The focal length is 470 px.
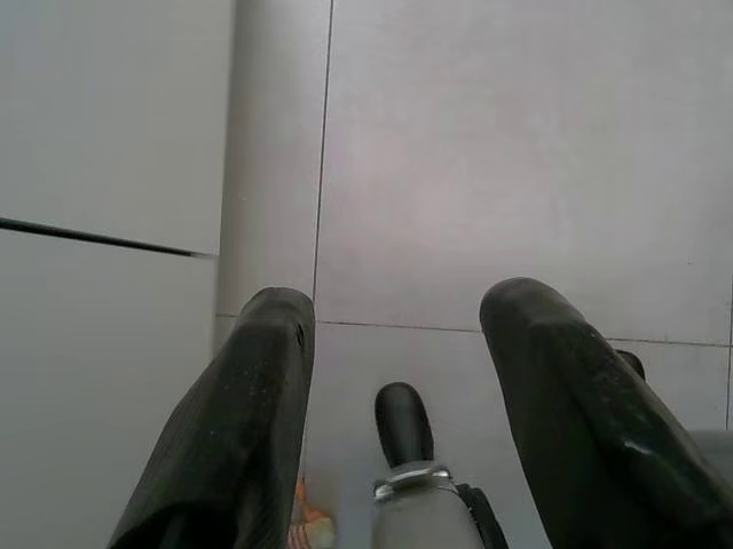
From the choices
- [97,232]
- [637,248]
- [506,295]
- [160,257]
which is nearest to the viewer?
[506,295]

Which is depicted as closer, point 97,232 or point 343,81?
point 97,232

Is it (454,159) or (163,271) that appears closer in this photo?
(163,271)

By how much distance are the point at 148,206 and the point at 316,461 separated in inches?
16.79

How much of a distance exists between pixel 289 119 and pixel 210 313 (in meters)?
0.302

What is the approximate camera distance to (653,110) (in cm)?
65.1

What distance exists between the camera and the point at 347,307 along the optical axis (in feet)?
2.213

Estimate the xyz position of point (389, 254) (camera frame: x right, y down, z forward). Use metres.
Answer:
(0.031, -0.030, 0.671)

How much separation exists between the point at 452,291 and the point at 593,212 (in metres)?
0.225

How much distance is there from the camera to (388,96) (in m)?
0.675

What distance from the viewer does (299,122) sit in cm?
68.1

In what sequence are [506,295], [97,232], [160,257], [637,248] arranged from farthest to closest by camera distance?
[637,248] → [160,257] → [97,232] → [506,295]

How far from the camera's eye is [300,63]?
682mm

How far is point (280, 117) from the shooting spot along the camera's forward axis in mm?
682

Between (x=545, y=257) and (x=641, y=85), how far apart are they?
0.277m

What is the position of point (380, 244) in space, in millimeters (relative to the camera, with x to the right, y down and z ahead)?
(18, -45, 672)

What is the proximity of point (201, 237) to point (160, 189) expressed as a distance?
104 millimetres

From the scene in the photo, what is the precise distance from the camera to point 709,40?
0.648 meters

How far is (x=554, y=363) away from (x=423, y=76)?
67.5 centimetres

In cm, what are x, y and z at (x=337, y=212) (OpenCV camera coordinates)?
(-4.4, -9.2, 67.6)

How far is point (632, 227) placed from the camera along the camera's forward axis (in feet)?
2.129

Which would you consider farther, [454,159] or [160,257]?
[454,159]

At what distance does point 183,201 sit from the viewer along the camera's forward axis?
1.580 ft
